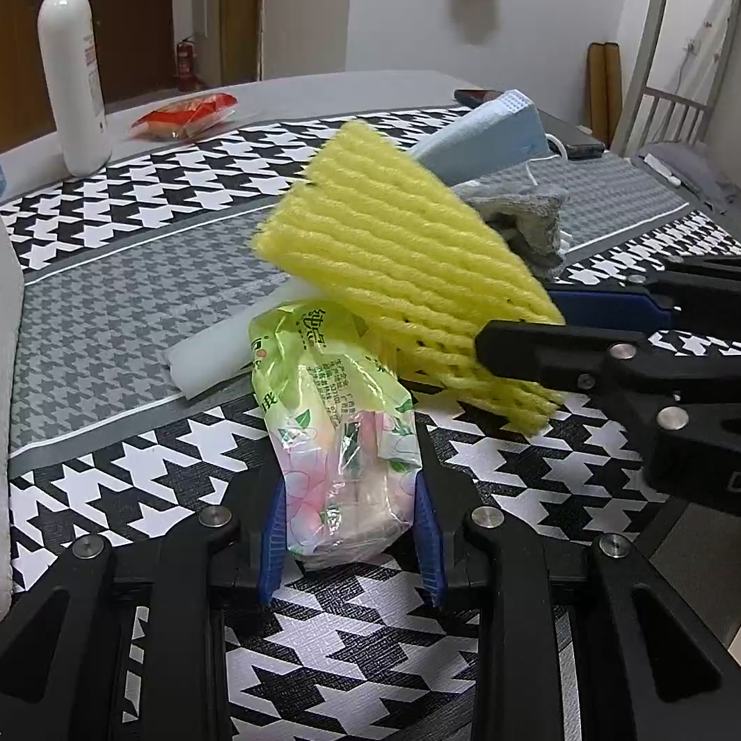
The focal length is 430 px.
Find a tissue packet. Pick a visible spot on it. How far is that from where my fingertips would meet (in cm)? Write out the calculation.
Where the fingertips would meet: at (348, 436), depth ~ 13.1 cm
Tissue packet: at (340, 423), depth ~ 10.4 cm
Forward = object depth - fingertip depth = 10.4 - 13.1 = -2.7 cm
Right of the fingertips ~ -0.2 cm
Down from the fingertips ~ -1.1 cm
Total distance = sqrt(forward**2 + right**2 + down**2) = sqrt((-2.7)**2 + (-0.2)**2 + (-1.1)**2) = 2.9 cm
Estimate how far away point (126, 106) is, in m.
2.717
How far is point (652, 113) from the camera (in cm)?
106.6
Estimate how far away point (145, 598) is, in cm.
6.3
